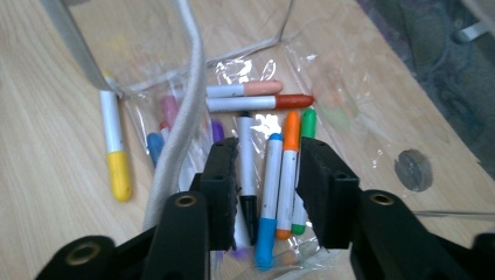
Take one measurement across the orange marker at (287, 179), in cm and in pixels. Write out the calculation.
True span ~ 13.2 cm
Edge pixels: (282, 239), (293, 111)
Apparent span = sqrt((293 - 282)**2 + (239 - 111)**2) = 128 px
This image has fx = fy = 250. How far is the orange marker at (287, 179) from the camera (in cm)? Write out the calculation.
Depth = focal length * true span / apparent span = 250 * 13.2 / 128 = 25.8 cm
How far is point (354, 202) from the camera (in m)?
0.07
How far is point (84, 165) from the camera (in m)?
0.25
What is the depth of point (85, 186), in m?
0.24
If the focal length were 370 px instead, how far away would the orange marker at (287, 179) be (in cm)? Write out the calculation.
Depth = focal length * true span / apparent span = 370 * 13.2 / 128 = 38.2 cm
